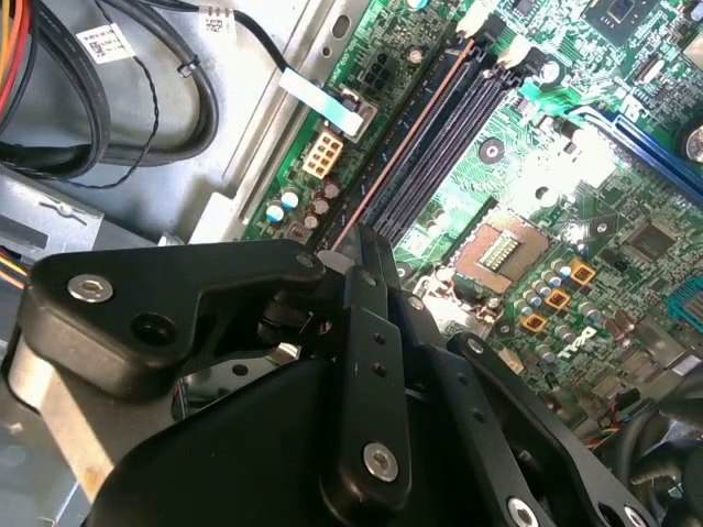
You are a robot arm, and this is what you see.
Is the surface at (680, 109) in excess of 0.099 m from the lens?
Yep.
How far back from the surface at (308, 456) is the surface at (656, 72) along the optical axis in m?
0.118
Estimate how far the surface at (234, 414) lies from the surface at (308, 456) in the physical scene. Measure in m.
0.013
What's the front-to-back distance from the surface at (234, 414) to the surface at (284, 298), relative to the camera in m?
0.038
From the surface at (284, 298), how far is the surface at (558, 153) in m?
0.160
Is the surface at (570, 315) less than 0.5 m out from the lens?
Yep.
